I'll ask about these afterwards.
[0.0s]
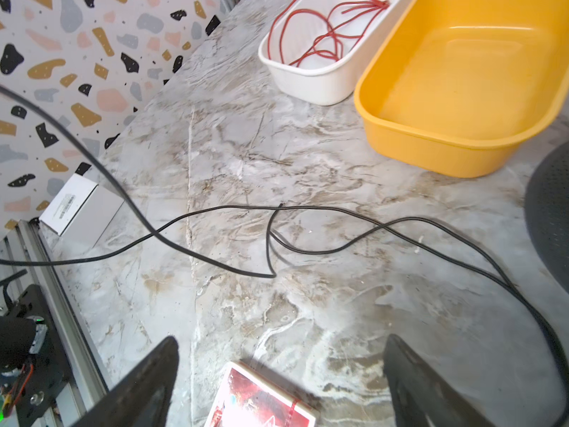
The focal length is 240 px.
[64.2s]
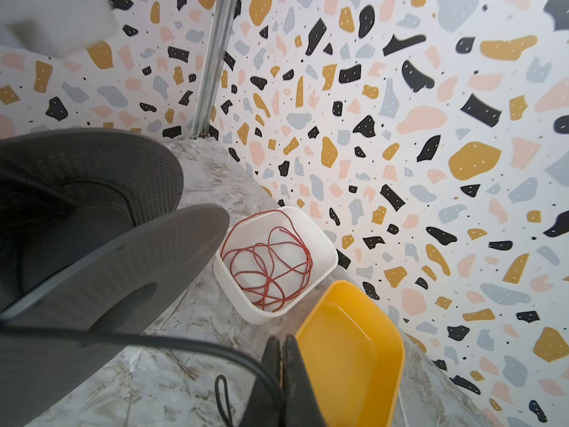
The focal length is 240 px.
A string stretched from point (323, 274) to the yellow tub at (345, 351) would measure 13.1 centimeters.
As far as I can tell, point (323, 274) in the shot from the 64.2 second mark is 47.7 centimeters from the camera.
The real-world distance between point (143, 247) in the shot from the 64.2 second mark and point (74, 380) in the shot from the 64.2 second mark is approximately 12.7 centimeters.
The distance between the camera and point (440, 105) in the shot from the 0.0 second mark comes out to 29.1 centimeters.
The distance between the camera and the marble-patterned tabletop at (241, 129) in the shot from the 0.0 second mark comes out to 39.9 centimeters.
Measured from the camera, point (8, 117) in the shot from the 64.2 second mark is 40.0 centimeters away.
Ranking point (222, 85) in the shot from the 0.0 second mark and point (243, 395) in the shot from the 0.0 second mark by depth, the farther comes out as point (222, 85) in the shot from the 0.0 second mark.
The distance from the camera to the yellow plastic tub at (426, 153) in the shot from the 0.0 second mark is 23.5 centimeters.
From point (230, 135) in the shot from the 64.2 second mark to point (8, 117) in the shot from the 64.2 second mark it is 42.3 centimeters.
